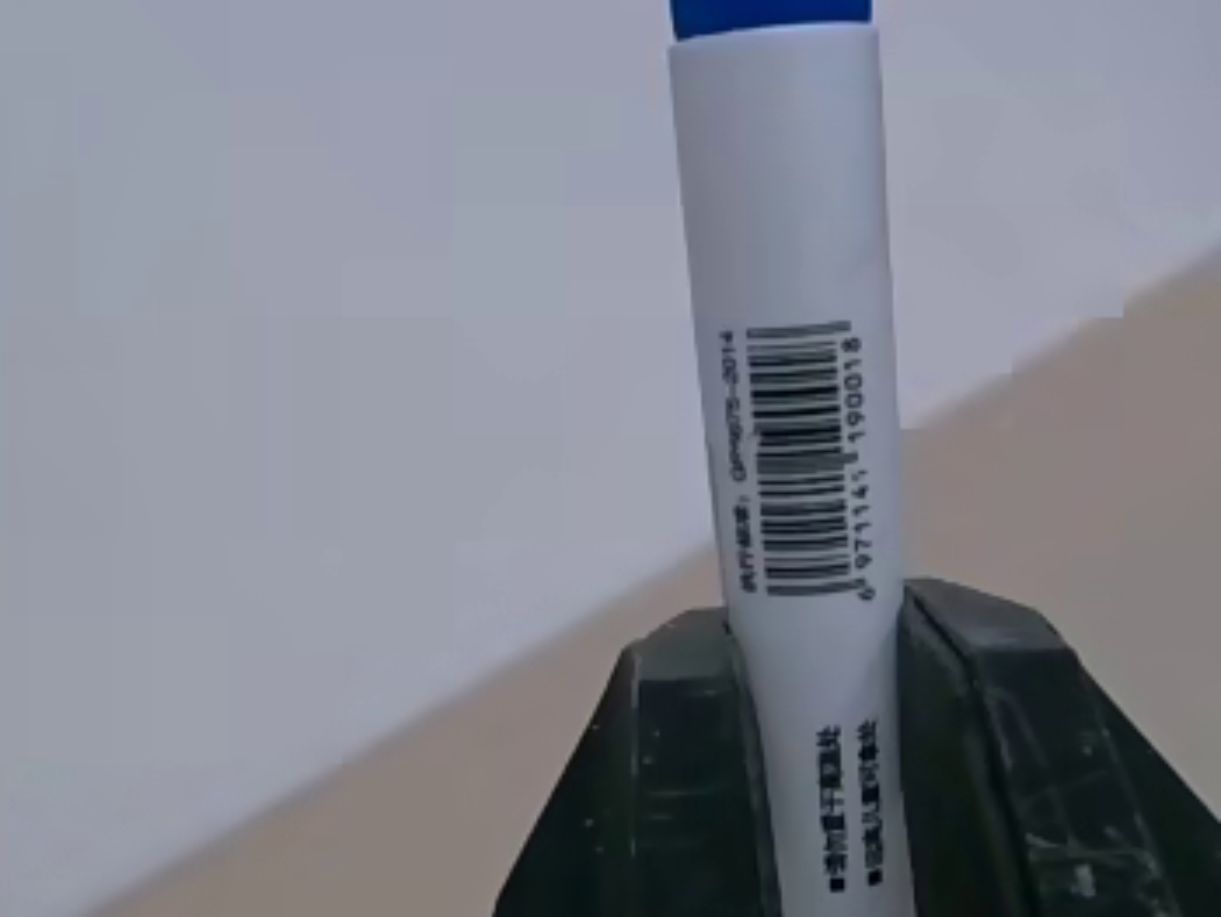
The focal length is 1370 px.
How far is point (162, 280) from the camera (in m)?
0.50
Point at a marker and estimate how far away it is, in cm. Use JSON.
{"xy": [772, 57], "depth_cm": 8.0}
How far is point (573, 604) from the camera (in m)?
0.62
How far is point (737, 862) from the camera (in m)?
0.07
